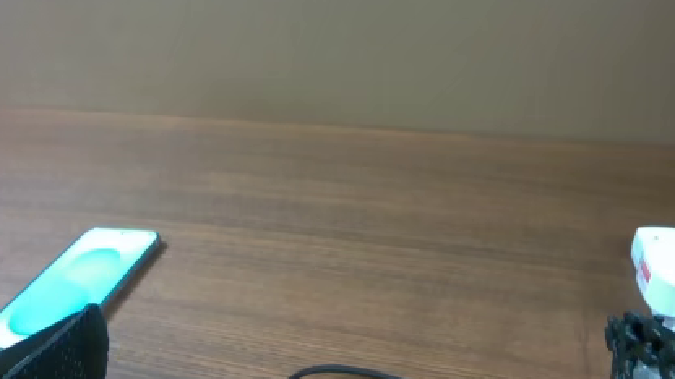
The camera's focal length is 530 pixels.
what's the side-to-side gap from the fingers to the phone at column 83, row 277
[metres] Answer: 0.208 m to the left
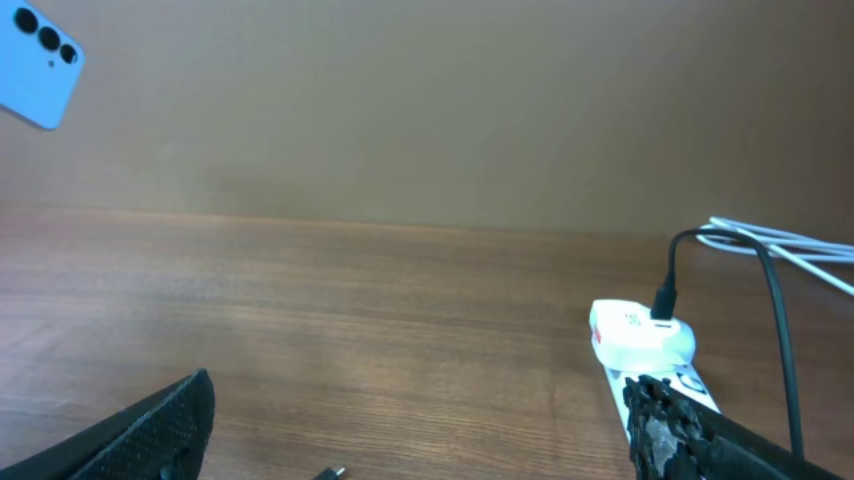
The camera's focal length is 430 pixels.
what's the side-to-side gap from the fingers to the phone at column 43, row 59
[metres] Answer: 0.254 m to the left
